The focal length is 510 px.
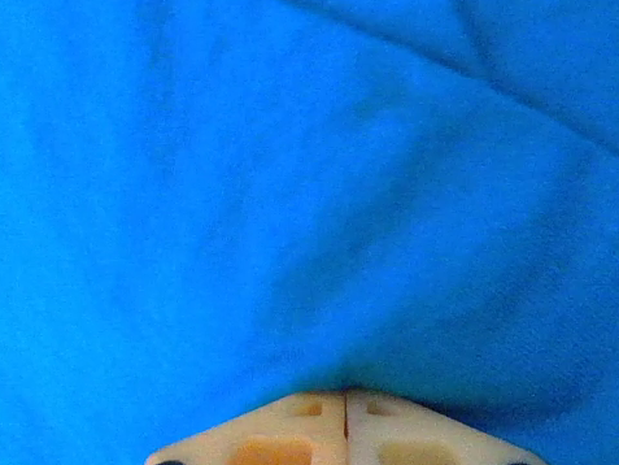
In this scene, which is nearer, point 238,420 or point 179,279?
point 238,420

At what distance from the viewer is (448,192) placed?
0.075 meters

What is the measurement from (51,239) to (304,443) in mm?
64

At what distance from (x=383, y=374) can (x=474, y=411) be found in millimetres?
17

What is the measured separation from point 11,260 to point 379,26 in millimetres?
86

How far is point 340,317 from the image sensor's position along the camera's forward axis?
8.6 cm

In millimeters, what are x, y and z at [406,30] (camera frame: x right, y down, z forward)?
(14, -28, 70)

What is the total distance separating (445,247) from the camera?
76mm

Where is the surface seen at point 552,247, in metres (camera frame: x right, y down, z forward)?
(0.035, 0.002, 0.072)

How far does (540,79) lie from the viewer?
66mm

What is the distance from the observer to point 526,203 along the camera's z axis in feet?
0.229

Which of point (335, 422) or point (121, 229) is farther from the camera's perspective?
point (121, 229)

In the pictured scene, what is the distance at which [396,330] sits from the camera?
0.083 meters

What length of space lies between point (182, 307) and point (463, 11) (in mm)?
70

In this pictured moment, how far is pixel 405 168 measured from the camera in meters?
0.077

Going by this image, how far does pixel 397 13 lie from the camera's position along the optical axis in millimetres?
70

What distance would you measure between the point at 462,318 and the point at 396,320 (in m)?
0.011

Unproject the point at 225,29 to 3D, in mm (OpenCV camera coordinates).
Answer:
(-13, -31, 78)

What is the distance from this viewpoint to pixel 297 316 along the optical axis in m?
0.089

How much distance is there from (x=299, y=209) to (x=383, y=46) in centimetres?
2.8
